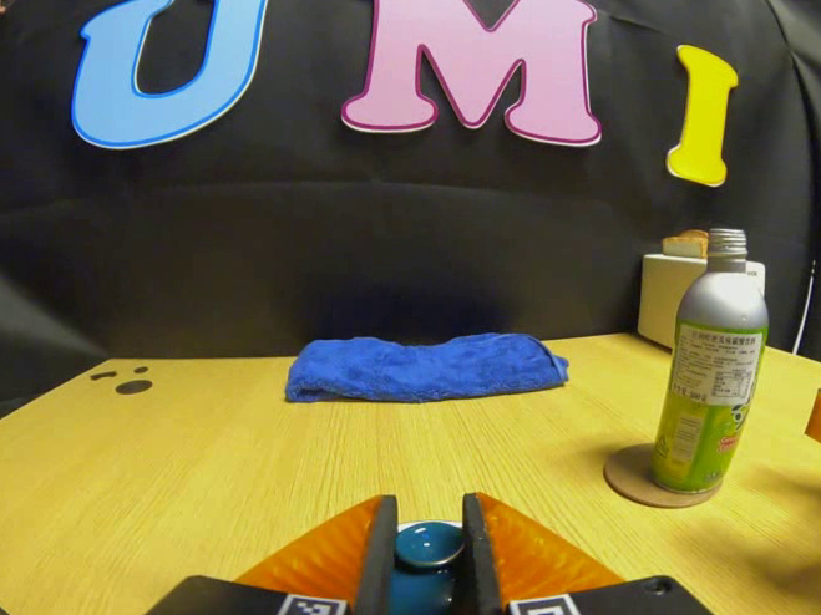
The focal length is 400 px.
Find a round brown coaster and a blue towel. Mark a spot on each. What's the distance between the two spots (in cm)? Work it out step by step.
Round brown coaster: pixel (628, 478), depth ~ 25.2 cm
Blue towel: pixel (374, 369), depth ~ 48.3 cm
Gap across the image ~ 22.8 cm
Depth gap = 48.3 - 25.2 = 23.1 cm
Total distance = sqrt(gap across the image**2 + depth gap**2) = sqrt(22.8**2 + 23.1**2) = 32.5 cm
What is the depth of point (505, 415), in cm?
39.5
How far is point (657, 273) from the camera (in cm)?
63.0
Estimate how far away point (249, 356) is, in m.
0.599
